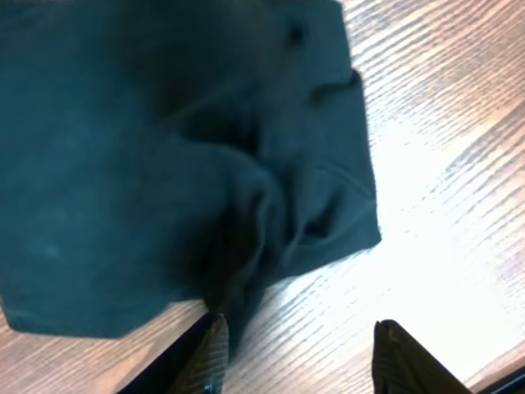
[INFO] offset to the dark fabric seen at 141,106, gripper frame: left 2.9 inches, then up 1.0 inches, then forward 4.5 inches
